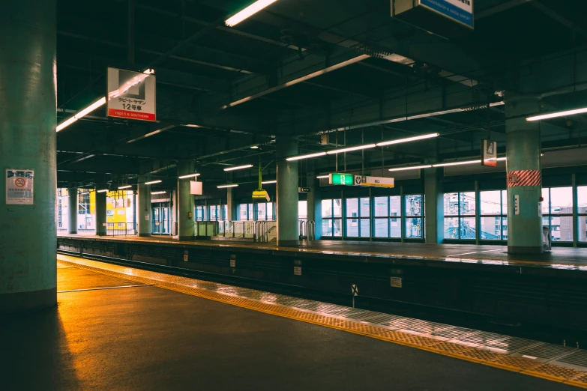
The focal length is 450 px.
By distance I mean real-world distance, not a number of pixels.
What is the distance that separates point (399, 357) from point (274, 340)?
133 cm

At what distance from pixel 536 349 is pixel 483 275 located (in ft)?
17.0

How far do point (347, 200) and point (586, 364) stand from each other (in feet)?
80.0

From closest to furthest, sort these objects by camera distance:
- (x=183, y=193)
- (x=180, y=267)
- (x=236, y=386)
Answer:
(x=236, y=386), (x=180, y=267), (x=183, y=193)

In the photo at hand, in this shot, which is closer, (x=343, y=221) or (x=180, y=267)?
(x=180, y=267)

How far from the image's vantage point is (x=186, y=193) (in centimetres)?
2511

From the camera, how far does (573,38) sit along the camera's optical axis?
32.2ft

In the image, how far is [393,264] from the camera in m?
11.0

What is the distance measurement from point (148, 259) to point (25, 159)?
1717 centimetres

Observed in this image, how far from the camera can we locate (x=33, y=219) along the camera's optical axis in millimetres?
6160

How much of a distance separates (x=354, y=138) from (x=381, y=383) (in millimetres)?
18627

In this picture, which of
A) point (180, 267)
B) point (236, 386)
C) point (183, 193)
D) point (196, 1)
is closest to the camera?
point (236, 386)

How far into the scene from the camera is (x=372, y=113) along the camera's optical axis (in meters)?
15.3

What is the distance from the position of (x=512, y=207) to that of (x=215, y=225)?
57.1 ft

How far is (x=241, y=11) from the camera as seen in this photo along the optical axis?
616cm

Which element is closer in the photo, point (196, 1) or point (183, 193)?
point (196, 1)

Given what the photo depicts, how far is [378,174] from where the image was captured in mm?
25891

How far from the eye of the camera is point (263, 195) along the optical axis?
70.3 feet

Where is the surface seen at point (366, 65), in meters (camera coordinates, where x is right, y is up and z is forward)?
(1.97, 3.49, 12.09)

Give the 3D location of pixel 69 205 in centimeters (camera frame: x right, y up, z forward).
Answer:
(-2211, -100, 4444)

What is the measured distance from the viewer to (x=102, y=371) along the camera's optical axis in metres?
3.79

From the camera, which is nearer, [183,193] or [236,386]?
[236,386]

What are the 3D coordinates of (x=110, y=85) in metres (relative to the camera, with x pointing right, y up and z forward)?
(-3.27, 1.98, 8.06)
